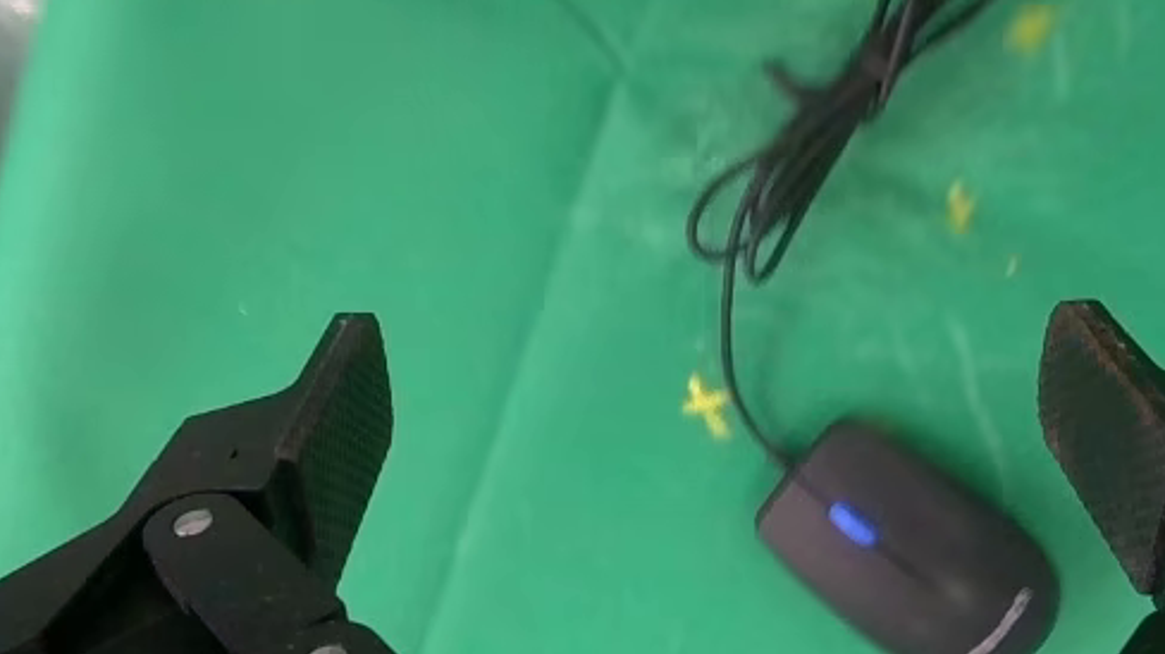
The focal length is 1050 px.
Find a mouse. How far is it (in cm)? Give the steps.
Location: (910, 547)
Edges: (790, 467), (1035, 650)
Apparent size = √((1035 − 790)² + (650 − 467)²) = 306 px
True size ≈ 10.1 cm
Depth = focal length × true size / apparent size = 1050 × 10.1 / 306 = 34.7 cm
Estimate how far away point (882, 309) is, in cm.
31.7
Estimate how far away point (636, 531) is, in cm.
32.9
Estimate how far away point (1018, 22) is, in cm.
29.8
